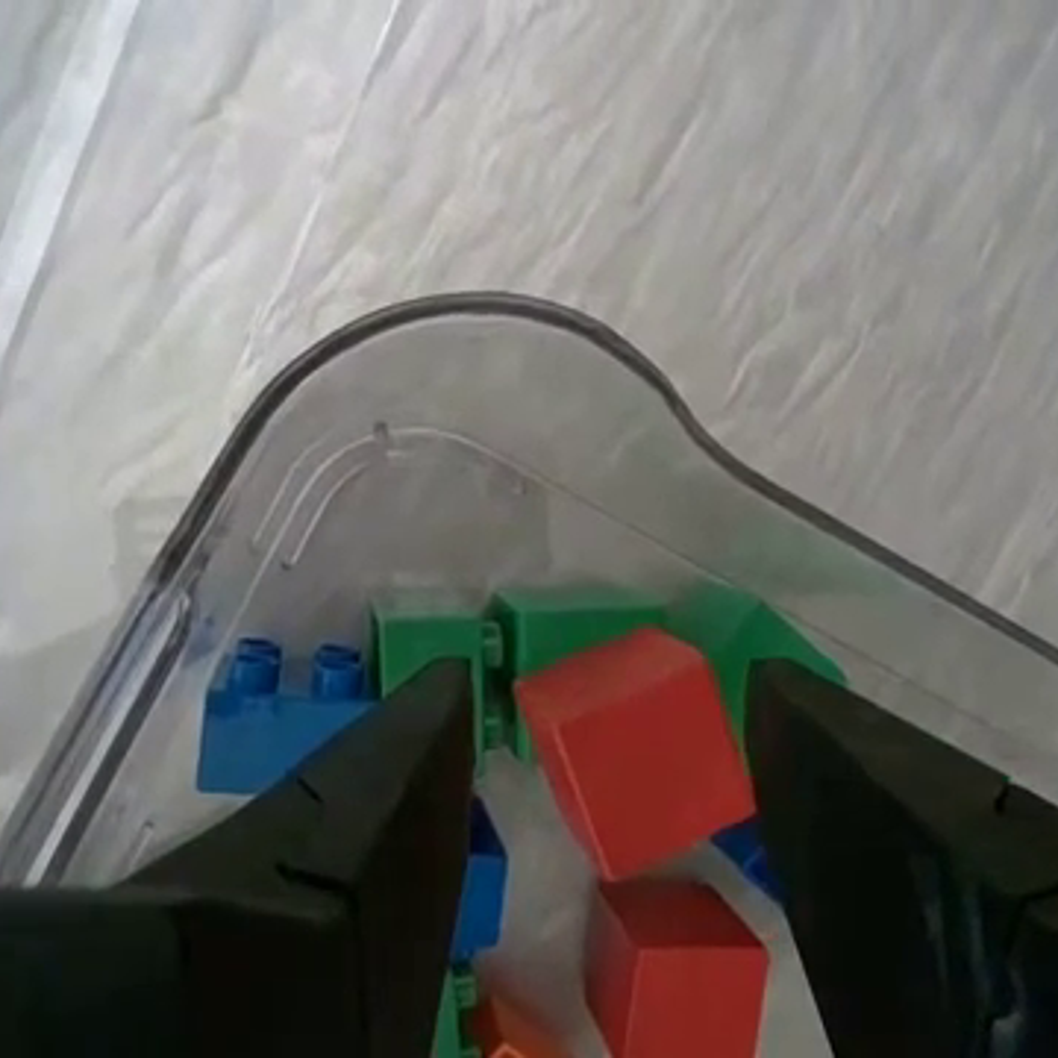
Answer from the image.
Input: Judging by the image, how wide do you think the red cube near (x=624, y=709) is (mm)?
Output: 34
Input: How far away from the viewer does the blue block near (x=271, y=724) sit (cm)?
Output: 17.5
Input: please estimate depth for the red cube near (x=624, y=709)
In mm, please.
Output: 170
